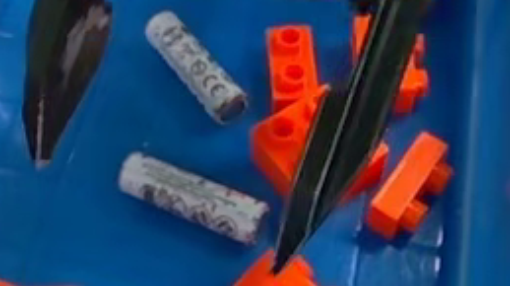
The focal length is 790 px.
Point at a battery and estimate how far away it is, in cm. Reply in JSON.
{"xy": [154, 182], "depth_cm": 23.9}
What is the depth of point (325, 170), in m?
0.186
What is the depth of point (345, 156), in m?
0.185
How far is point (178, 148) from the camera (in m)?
0.258
